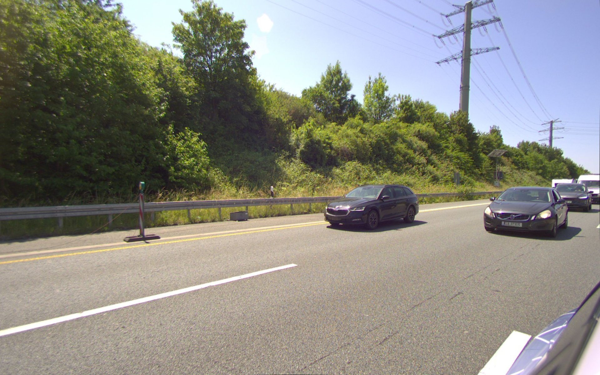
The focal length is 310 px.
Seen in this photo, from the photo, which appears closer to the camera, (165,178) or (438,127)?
(165,178)

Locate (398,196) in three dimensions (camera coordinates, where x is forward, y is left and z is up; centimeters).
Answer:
(1149, -381, -43)

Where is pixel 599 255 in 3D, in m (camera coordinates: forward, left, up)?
(6.53, -6.40, -1.46)

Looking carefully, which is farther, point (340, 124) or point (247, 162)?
point (340, 124)

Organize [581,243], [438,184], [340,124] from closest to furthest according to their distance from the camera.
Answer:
1. [581,243]
2. [438,184]
3. [340,124]

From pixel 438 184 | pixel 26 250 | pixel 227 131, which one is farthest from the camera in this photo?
pixel 438 184

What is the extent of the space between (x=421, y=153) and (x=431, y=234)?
31327 millimetres

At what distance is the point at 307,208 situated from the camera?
15853 mm

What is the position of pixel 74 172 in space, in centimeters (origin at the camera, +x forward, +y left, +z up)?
(1145, 819, 42)

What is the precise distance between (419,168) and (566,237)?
85.9 ft

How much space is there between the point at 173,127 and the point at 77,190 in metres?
6.74

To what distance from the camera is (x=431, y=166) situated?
111 feet

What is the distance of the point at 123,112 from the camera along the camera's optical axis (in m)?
13.0

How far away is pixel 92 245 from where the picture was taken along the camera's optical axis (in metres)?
7.36

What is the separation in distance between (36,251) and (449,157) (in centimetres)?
4202

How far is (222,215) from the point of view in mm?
12806

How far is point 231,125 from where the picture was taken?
2179cm

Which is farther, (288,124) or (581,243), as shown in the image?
(288,124)

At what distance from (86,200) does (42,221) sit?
3.01 metres

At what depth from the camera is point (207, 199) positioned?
42.0ft

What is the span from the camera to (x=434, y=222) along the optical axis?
477 inches

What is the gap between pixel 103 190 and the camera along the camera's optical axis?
479 inches

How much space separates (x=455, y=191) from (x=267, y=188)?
20248 millimetres
